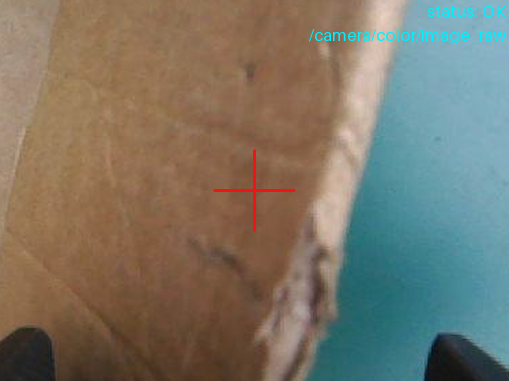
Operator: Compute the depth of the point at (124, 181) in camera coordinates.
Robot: 12.4 cm
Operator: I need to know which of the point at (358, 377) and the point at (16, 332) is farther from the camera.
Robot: The point at (358, 377)
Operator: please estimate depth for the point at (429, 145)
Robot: 17.6 cm
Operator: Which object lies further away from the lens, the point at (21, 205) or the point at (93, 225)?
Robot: The point at (21, 205)
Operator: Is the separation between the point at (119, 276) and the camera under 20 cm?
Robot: Yes
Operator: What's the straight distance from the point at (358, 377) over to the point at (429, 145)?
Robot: 6.5 cm
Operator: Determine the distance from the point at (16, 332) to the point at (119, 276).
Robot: 1.9 cm
